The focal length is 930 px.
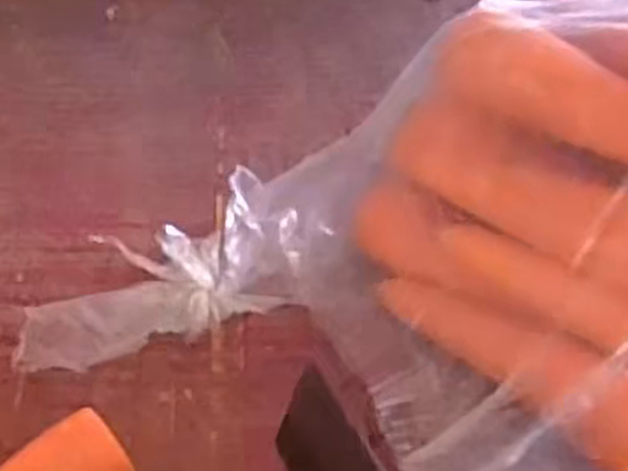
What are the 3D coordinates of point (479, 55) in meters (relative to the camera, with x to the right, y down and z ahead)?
(0.099, -0.109, 0.560)

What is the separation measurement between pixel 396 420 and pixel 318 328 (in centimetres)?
7.9

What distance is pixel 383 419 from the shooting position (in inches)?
22.03

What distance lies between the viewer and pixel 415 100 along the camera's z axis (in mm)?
583

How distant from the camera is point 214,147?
28.29 inches

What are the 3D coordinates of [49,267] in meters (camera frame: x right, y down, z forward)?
(-0.183, 0.022, 0.633)

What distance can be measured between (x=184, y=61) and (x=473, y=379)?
1.283 ft

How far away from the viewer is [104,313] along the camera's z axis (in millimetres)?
574

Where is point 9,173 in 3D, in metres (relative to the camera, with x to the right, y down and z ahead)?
(-0.233, -0.048, 0.690)

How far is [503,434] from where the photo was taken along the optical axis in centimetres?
51.1

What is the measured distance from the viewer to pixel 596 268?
514mm

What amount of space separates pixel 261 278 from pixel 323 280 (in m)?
0.042

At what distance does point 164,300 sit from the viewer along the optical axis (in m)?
0.586

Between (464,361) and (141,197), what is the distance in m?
0.269

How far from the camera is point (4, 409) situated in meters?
0.553

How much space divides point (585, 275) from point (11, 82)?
1.625ft

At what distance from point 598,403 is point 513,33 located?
0.218 meters

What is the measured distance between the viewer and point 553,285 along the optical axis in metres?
0.529
